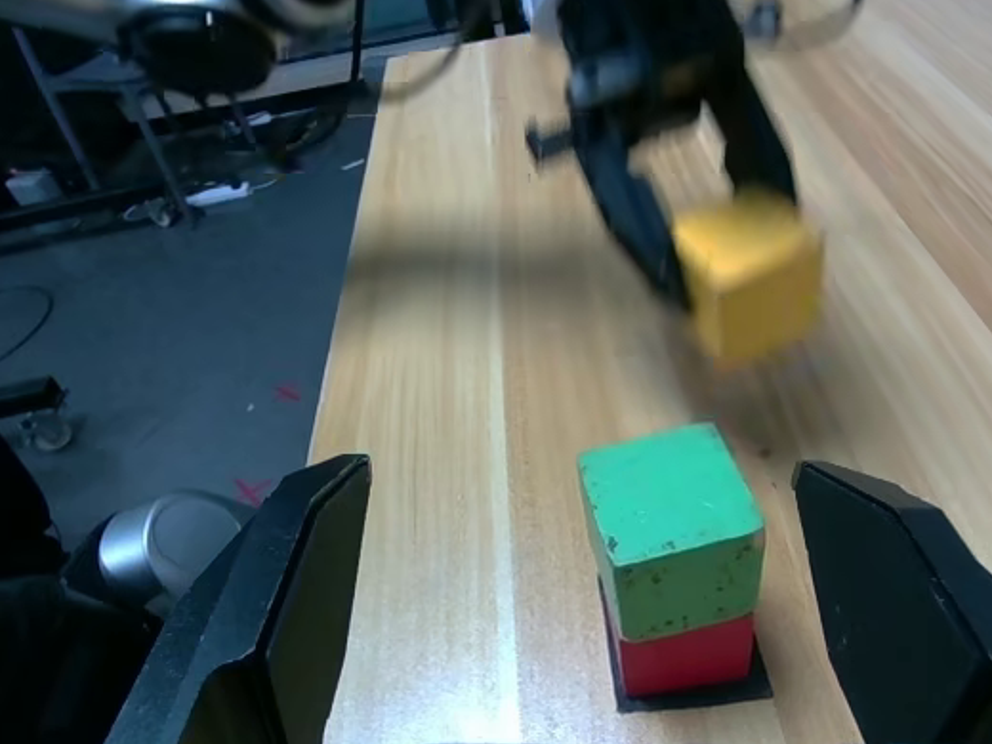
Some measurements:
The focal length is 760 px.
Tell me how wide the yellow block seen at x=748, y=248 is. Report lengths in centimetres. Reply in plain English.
From the image, the width of the yellow block seen at x=748, y=248 is estimated at 4.4 centimetres.

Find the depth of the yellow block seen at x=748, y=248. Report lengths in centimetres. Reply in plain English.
In this image, the depth of the yellow block seen at x=748, y=248 is roughly 25.0 centimetres.

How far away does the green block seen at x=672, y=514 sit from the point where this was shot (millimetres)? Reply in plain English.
From the viewpoint of this photo, the green block seen at x=672, y=514 is 195 millimetres away.

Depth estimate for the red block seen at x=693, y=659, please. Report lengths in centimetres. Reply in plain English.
The estimated depth of the red block seen at x=693, y=659 from the camera is 22.7 centimetres.

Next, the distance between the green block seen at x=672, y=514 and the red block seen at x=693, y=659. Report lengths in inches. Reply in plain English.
The red block seen at x=693, y=659 lies at a distance from the green block seen at x=672, y=514 of about 2.3 inches.

